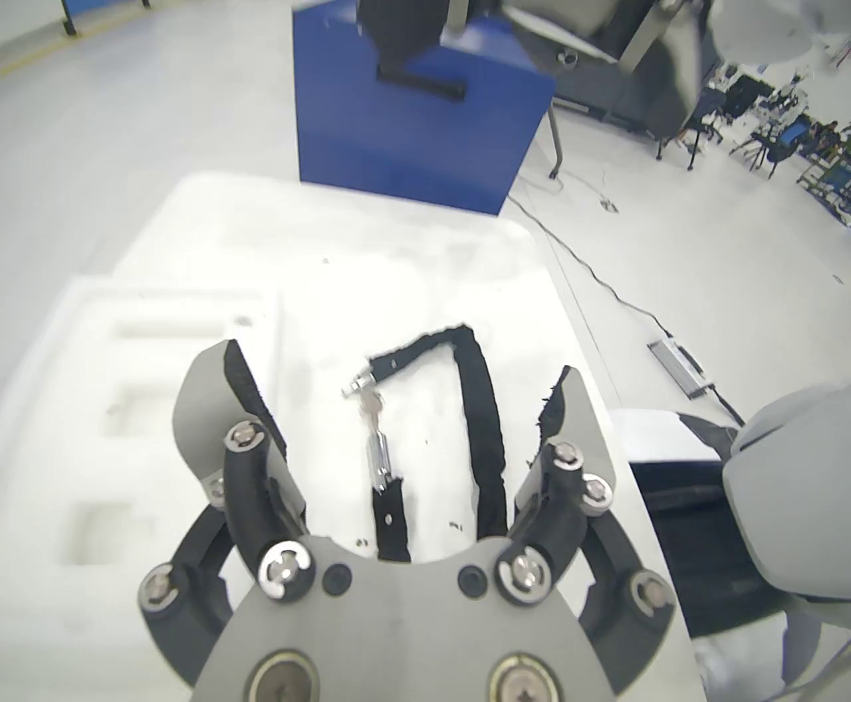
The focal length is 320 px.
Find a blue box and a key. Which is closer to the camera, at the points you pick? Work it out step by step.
Blue box: pixel (413, 121), depth ≈ 51.9 cm
Key: pixel (371, 405), depth ≈ 32.4 cm
Comparison: 32.4 < 51.9
Answer: key
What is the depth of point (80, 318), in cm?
27.7
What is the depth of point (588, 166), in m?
2.611
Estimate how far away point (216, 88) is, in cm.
204.7
